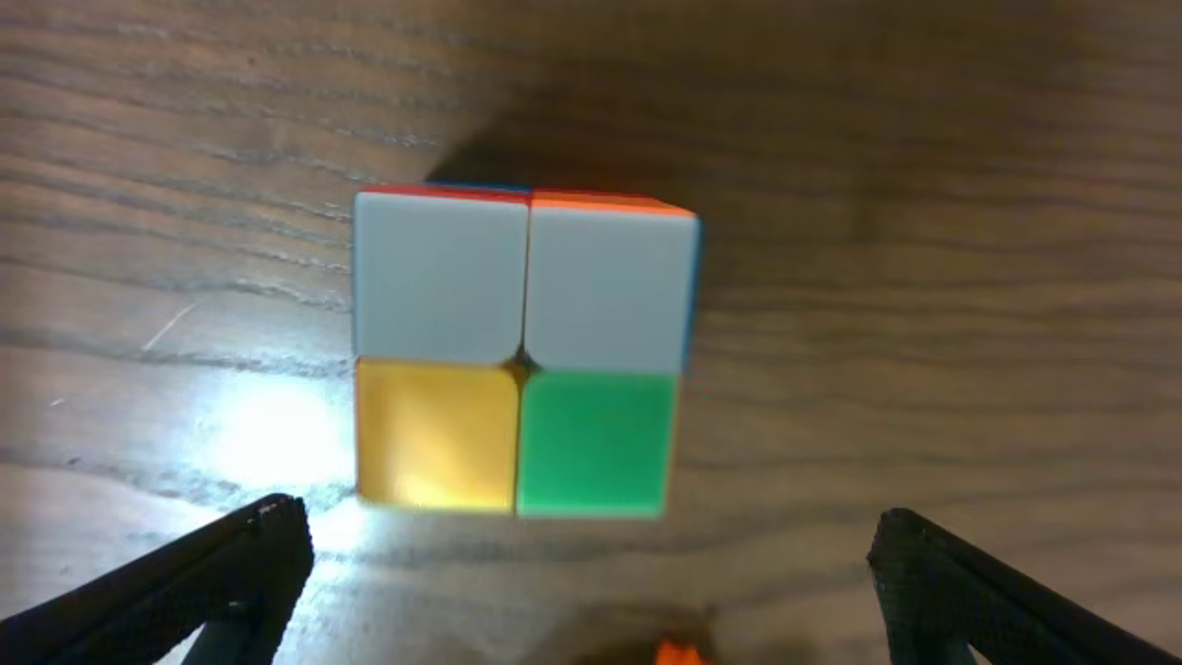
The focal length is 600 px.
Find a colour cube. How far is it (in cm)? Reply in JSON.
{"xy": [523, 287], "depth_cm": 8.9}
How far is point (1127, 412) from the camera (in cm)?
15.9
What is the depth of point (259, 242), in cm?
13.2
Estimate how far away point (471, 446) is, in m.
0.095
